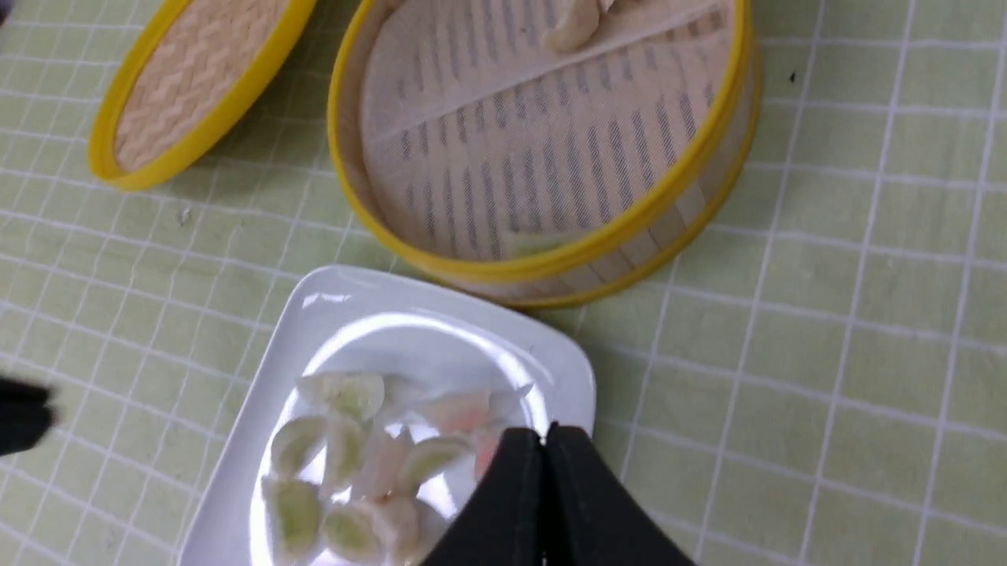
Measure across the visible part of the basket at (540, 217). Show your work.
Real size ≈ 24.8 cm
Opposite edges: (332, 154), (746, 154)
Apparent size = 746 − 332 = 414 px
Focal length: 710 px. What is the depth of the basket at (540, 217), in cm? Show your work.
Distance = focal length × real size ÷ apparent size = 710 × 24.8 ÷ 414 = 42.5 cm
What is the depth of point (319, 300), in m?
0.482
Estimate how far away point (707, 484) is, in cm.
37.4
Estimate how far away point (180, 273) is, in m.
0.560
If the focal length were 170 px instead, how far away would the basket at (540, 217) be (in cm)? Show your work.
Distance = focal length × real size ÷ apparent size = 170 × 24.8 ÷ 414 = 10.2 cm
